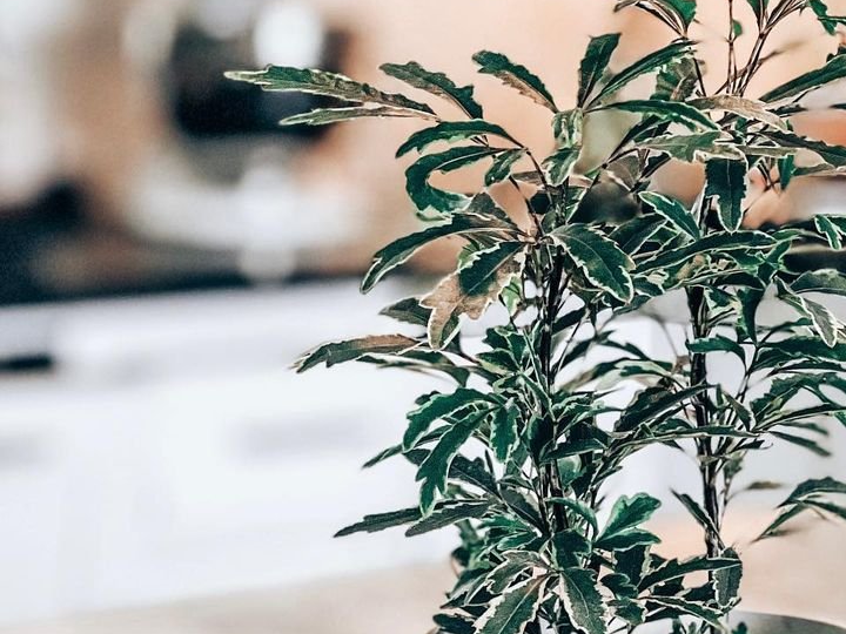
From the lens, the plant foliage is about 864 mm away.
The green leaf at x=326, y=86 has a depth from the camera of 886 mm.
In this image, the depth of the potted plant is roughly 893 mm.
Looking through the camera, the spot at x=512, y=257 is about 881 mm away.
The distance from the camera to the spot at x=616, y=605 is 904 mm.
Along the camera's viewing axis, the spot at x=497, y=565 is 916 mm out.
Going straight from the potted plant at x=568, y=611 to the spot at x=512, y=257 covers 99 mm.
The distance between the lens and the spot at x=773, y=260 is 888 mm.
